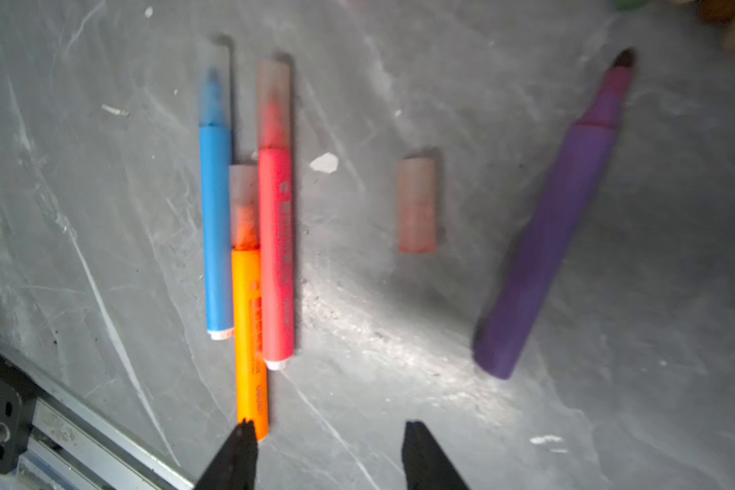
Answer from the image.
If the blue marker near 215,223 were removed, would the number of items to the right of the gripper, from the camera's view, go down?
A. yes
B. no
B.
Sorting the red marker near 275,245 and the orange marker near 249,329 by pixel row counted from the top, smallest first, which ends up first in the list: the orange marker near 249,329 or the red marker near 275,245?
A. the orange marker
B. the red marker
B.
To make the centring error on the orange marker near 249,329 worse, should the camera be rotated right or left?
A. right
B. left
A.
